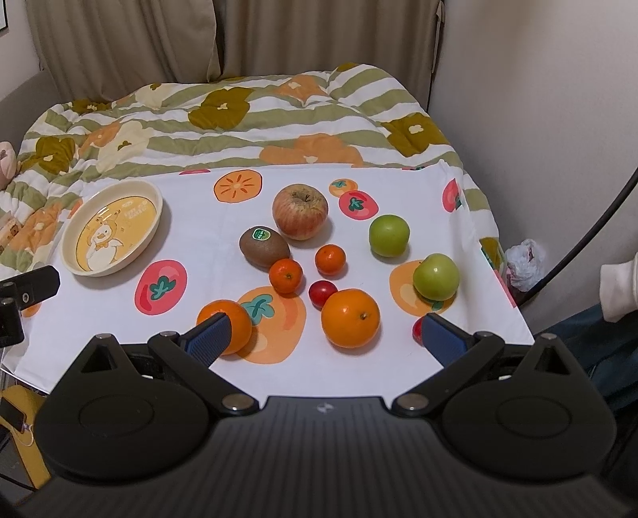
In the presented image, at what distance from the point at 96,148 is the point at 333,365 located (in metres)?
1.171

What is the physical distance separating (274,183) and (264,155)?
37.4 centimetres

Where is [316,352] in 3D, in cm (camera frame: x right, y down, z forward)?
(-0.7, 11.3, 30.1)

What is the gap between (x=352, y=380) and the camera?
0.282m

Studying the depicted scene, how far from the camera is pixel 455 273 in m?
0.317

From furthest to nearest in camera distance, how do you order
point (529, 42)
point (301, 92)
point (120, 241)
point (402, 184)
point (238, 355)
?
point (301, 92), point (529, 42), point (402, 184), point (120, 241), point (238, 355)

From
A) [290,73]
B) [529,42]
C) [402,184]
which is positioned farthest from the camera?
[290,73]

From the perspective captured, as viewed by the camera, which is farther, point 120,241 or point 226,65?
point 226,65

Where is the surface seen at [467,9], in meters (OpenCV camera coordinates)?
(0.582, -0.948, 0.804)

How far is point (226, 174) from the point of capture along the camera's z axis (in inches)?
19.15

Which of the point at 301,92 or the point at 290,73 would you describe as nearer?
the point at 301,92

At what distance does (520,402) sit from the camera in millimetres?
45

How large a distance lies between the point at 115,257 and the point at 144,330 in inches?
5.37

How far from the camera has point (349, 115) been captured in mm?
893

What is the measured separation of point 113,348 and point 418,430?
85 millimetres

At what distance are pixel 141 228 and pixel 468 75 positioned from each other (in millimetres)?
1223

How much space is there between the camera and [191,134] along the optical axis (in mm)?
898

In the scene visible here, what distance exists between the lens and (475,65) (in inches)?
35.00

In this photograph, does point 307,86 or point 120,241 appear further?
point 307,86

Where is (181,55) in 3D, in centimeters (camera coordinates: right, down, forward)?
(-64.3, -86.1, 103.4)

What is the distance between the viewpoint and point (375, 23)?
1099 millimetres

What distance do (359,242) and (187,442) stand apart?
1.210 feet

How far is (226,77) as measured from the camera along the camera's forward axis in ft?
3.897
